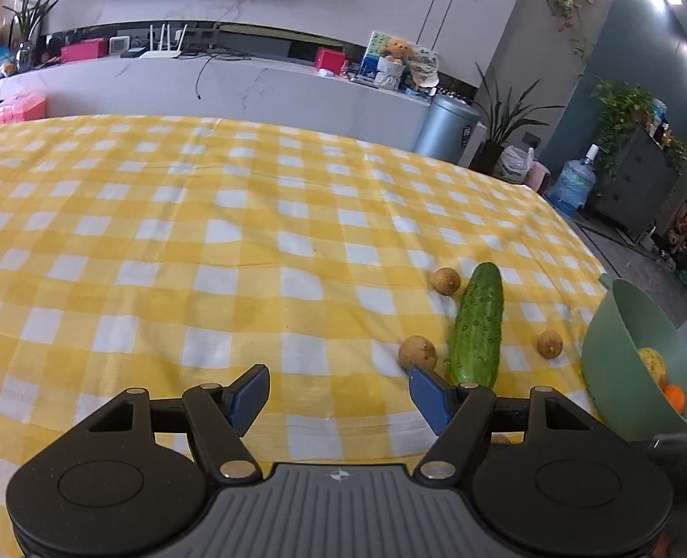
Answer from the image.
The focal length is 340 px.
What's the depth to the cloth seen at (200, 258) (inches)? Number only. Answer: 9.6
At what distance from the camera does the cucumber seen at (477, 327) appear (inches)? Number only. Answer: 9.0
What distance is the spot at (361, 393) from the camera at (inches)? Number only. Answer: 7.9
The spot at (308, 181) — depth (inches)? Number only. Answer: 14.8
Could you check if the spot at (507, 327) is closer to the camera than 30 in? (Y/N) Answer: Y
The spot at (446, 147) and the spot at (488, 112): which is further from the camera? Answer: spot at (488, 112)
